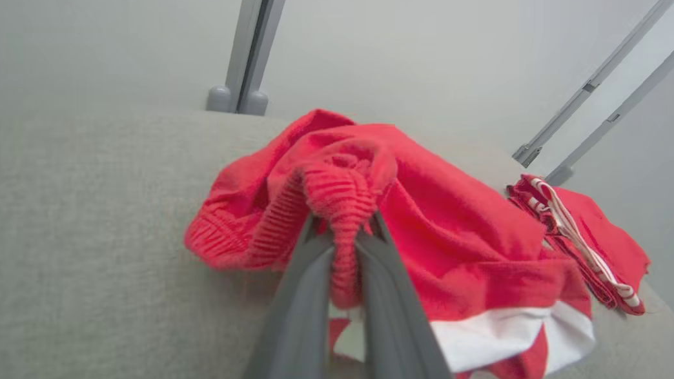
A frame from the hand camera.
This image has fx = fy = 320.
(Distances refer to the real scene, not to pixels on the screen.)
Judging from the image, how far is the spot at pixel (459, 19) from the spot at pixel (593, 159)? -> 0.740 meters
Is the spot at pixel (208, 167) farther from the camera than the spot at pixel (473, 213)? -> yes
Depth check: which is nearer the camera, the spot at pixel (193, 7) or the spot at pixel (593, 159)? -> the spot at pixel (193, 7)
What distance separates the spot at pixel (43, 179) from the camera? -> 0.188 meters
